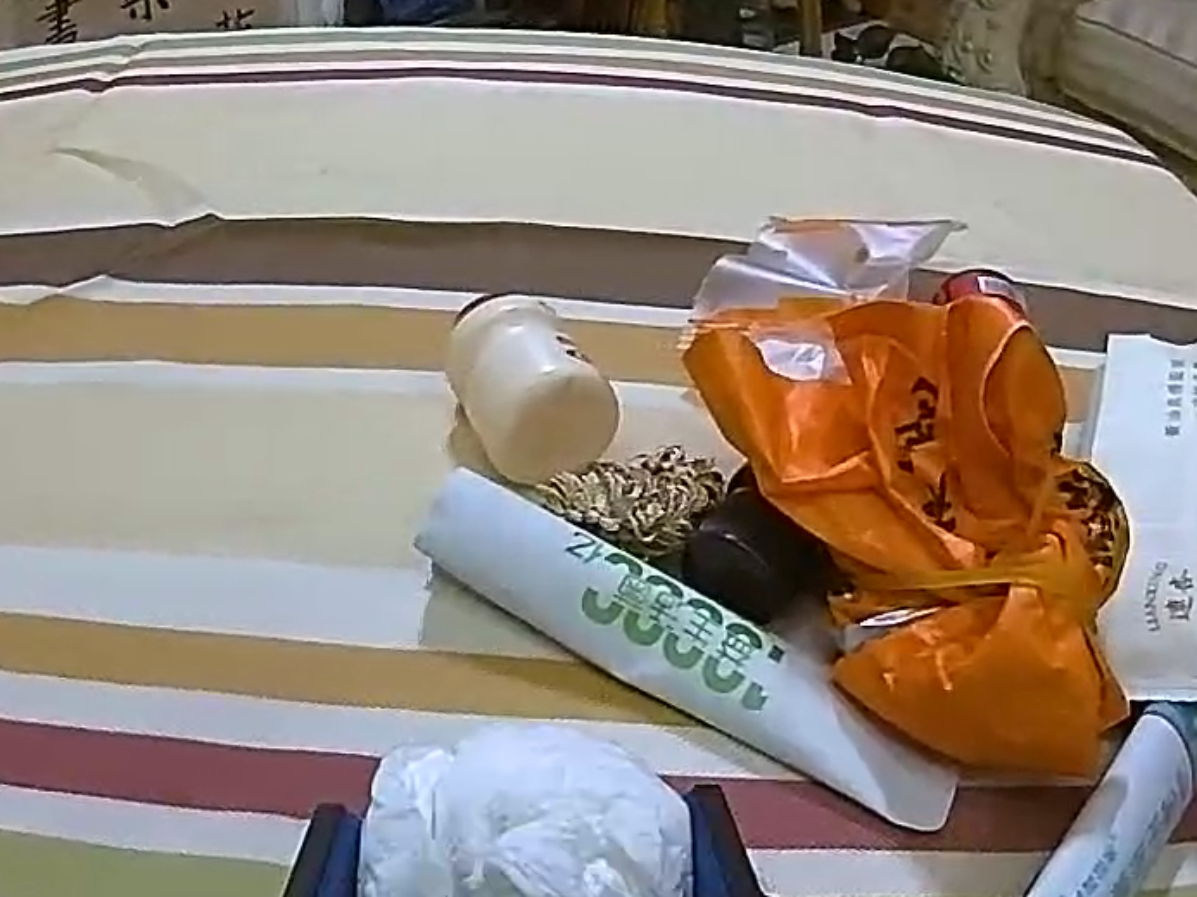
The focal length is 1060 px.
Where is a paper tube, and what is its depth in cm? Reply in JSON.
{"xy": [524, 559], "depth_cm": 16.7}
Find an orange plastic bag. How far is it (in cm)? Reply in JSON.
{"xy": [899, 427], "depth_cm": 15.3}
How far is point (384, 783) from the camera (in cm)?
11.7
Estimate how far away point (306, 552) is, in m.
0.183
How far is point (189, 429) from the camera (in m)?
0.205
